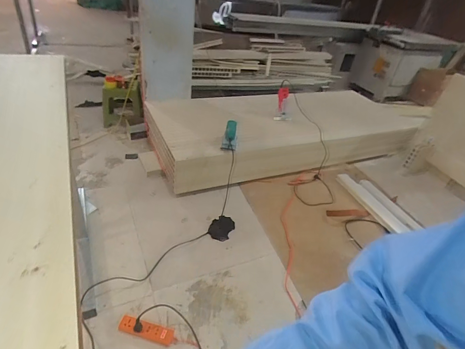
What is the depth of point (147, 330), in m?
1.16
